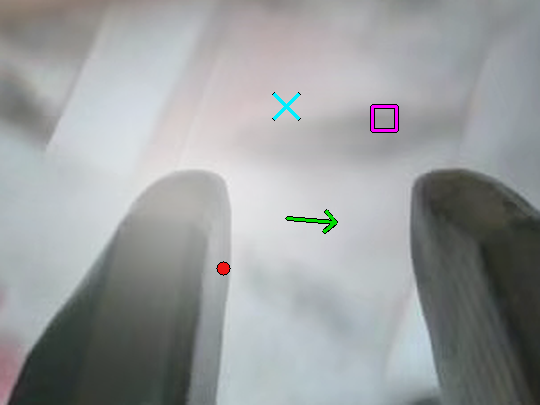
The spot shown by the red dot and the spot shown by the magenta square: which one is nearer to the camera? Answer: the spot shown by the red dot
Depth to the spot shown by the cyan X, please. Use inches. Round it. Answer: approximately 31 inches
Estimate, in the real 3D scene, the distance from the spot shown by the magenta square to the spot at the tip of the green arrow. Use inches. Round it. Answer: approximately 5 inches
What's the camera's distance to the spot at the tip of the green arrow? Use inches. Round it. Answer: approximately 30 inches
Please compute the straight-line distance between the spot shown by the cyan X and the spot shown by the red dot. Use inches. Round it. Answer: approximately 28 inches
